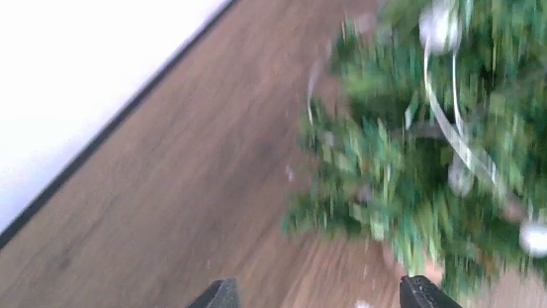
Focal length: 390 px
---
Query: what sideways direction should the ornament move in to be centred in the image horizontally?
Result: left
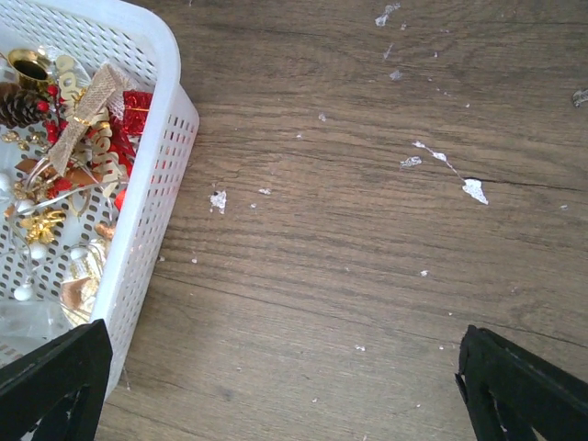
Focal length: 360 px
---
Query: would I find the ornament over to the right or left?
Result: left
